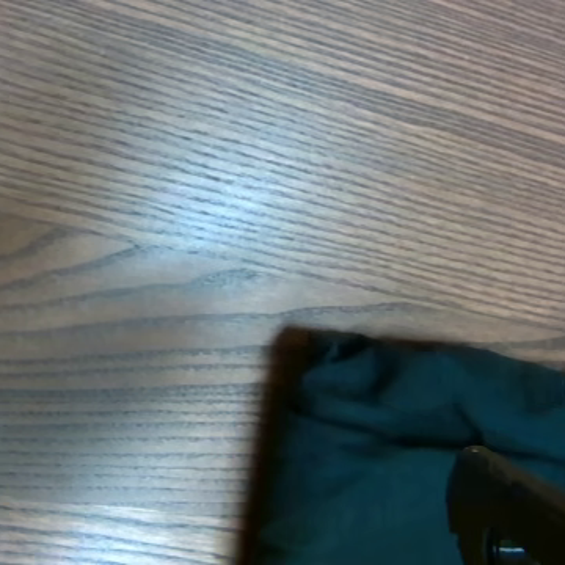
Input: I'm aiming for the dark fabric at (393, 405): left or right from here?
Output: Confirmed: right.
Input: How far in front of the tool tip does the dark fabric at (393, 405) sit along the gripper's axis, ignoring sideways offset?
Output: About 0.11 m, forward only.
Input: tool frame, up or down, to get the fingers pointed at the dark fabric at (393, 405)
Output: The gripper should go down.
